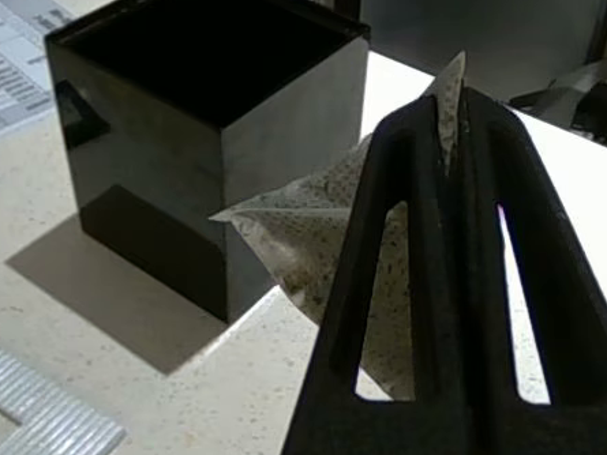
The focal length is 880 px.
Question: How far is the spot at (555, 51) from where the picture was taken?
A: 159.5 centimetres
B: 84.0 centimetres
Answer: A

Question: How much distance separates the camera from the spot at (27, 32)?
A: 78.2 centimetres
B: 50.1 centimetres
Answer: A

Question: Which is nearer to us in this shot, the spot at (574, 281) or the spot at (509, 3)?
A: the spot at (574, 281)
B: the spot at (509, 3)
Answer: A

